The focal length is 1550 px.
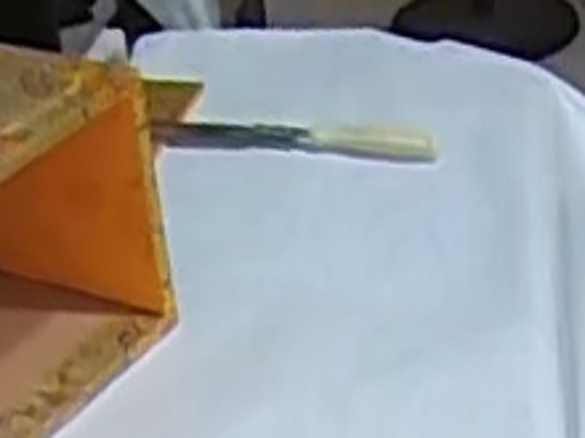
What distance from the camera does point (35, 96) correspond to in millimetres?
700

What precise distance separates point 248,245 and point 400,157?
143 millimetres

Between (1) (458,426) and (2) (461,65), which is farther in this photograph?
(2) (461,65)

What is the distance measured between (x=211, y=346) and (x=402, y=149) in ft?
0.730

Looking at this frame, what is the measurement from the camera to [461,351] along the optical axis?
771 mm

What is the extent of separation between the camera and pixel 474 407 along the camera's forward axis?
73.7 cm

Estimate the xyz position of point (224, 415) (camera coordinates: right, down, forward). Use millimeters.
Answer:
(-32, 91, 722)

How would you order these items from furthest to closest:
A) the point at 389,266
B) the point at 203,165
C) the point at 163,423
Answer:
1. the point at 203,165
2. the point at 389,266
3. the point at 163,423

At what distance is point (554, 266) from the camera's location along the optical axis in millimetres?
854

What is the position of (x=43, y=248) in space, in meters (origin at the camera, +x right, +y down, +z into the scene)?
(-0.130, 0.015, 0.811)

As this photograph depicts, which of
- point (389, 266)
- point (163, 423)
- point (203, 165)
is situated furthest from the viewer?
point (203, 165)

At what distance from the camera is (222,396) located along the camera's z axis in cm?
73.7

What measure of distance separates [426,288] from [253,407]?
133 mm

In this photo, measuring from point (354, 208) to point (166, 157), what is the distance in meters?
0.125

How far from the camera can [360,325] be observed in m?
0.781

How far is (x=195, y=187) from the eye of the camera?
2.952 ft

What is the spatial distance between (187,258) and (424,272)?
126 millimetres

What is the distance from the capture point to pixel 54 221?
2.603 feet

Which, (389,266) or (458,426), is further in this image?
(389,266)

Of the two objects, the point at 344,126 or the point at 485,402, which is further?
the point at 344,126

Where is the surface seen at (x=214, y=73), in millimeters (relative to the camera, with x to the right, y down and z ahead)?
(-53, -98, 1043)

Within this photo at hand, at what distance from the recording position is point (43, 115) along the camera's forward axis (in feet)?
2.210

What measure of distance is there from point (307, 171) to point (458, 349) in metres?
0.192
